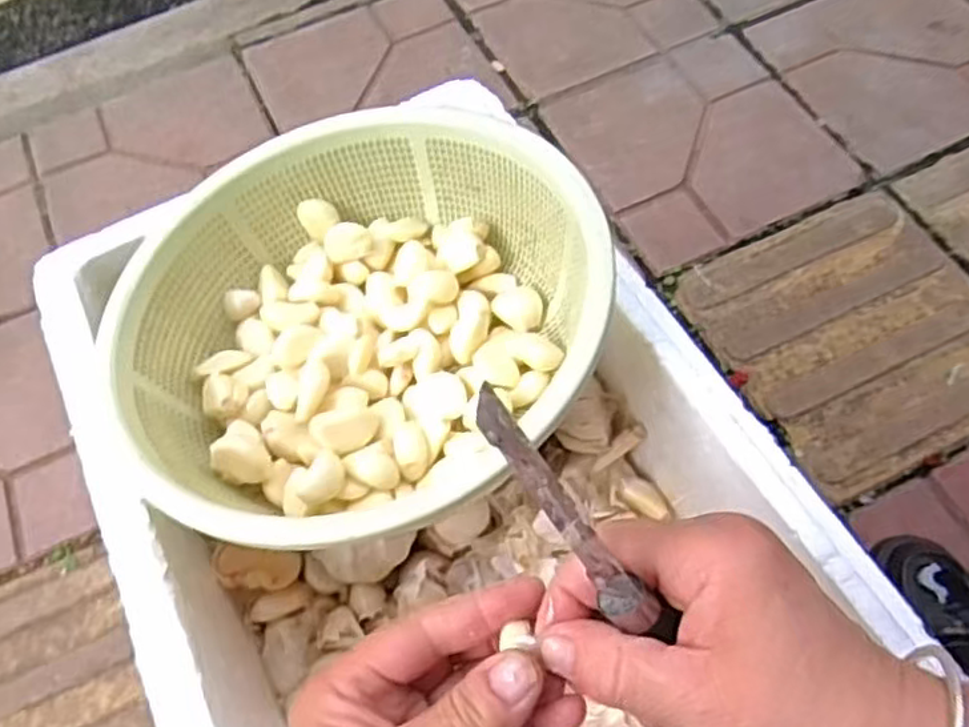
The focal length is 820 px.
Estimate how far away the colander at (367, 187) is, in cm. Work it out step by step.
Endpoints: (104, 312), (611, 312)
Physical span ≈ 27.0 cm
Span in pixels = 611 - 104 = 507 px
Depth = focal length * physical span / span in pixels = 820 * 27.0 / 507 = 43.7 cm
